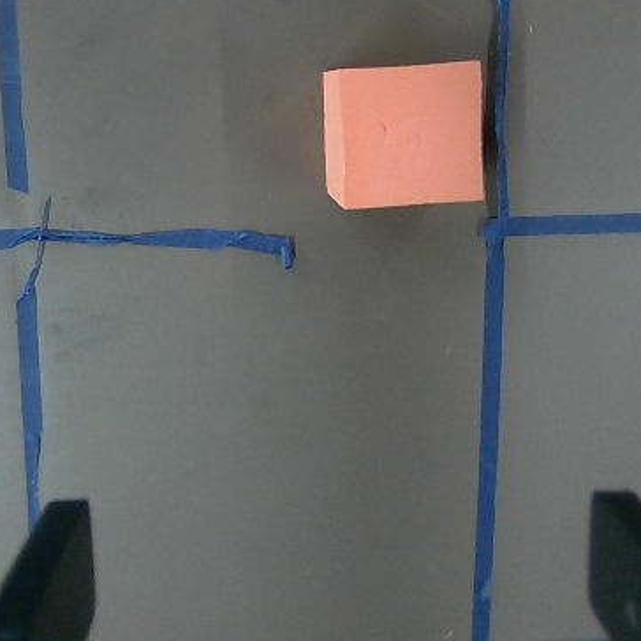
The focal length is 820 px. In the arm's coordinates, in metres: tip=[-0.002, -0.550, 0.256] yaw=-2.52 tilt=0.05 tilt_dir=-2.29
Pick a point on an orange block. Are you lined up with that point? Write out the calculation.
Orange block: at (402, 122)
Going straight down, the gripper lands at: (279, 289)
Gap right in the picture ≈ 0.050 m
Gap up in the picture ≈ 0.081 m
Picture right, in the arm's axes = (cos(yaw), sin(yaw)) = (cos(-2.52), sin(-2.52)) = (-0.813, -0.582)
Picture up, in the arm's axes = (-sin(yaw), cos(yaw)) = (0.582, -0.813)
Move = gap right × picture right + gap up × picture up = 0.050 × (-0.813, -0.582) + 0.081 × (0.582, -0.813) = (0.006, -0.095) m
Goal = tip + move = (-0.002, -0.550) + (0.006, -0.095) = (0.004, -0.645) m
Length of the move = √(0.006² + (-0.095)²) = 0.095 m
Lined up (within 0.02 m)? 0.095 ≥ 0.02, so no
